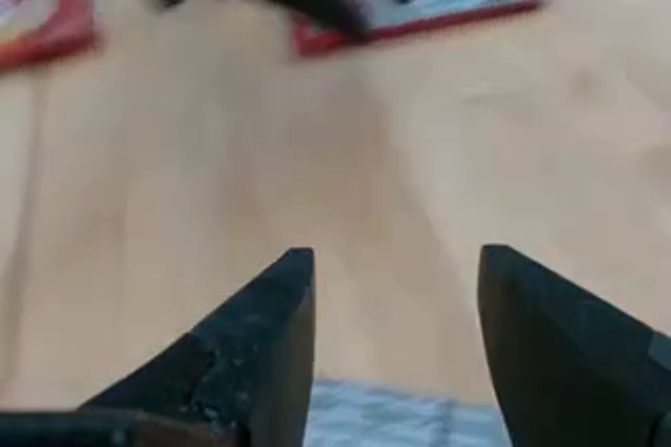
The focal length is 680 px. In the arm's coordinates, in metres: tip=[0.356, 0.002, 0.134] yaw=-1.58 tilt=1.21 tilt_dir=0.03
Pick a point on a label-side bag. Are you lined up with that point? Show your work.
Label-side bag: at (412, 445)
Where the gripper would land if lowered vertically: below the image
Offset right in the image ≈ 0.004 m
Offset up in the image ≈ 0.033 m
Image right, in the arm's axes = (cos(yaw), sin(yaw)) = (cos(-1.58), sin(-1.58)) = (-0.009, -1.000)
Image up, in the arm's axes = (-sin(yaw), cos(yaw)) = (1.000, -0.009)
Move = offset right × image right + offset up × image up = 0.004 × (-0.009, -1.000) + 0.033 × (1.000, -0.009) = (0.033, -0.004) m
Goal = tip + move = (0.356, 0.002) + (0.033, -0.004) = (0.389, -0.002) m
Distance to move = √(0.033² + (-0.004)²) = 0.033 m
Lined up (within 0.02 m)? 0.033 ≥ 0.02, so no
